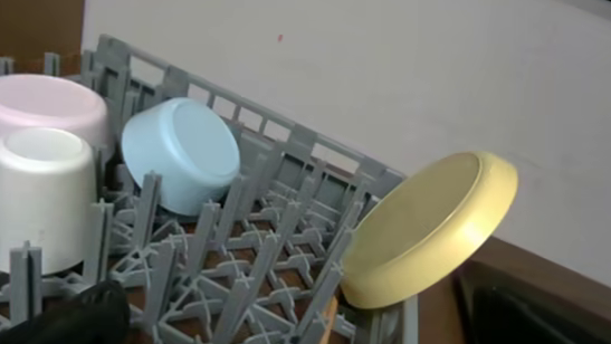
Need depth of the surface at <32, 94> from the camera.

Depth: 30.9 centimetres.

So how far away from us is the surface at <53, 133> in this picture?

Roughly 25.0 centimetres from the viewpoint.

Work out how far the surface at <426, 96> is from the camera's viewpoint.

About 57.8 centimetres from the camera.

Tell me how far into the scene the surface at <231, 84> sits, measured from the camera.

63.2 centimetres from the camera.

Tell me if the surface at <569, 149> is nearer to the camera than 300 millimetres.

nope

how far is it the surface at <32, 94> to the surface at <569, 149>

Around 69.5 centimetres.

